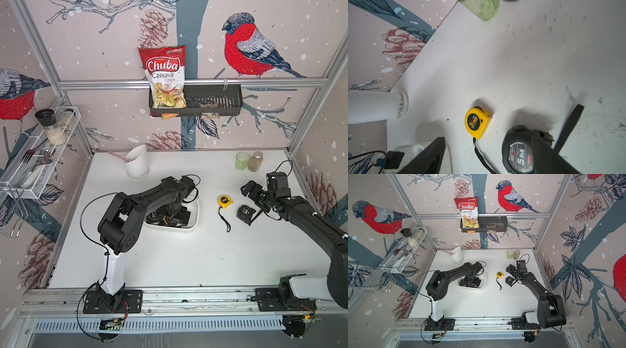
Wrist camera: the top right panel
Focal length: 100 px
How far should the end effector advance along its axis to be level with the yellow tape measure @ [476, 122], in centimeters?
~9.5 centimeters
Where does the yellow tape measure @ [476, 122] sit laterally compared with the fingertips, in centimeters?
left by 2.4 centimeters
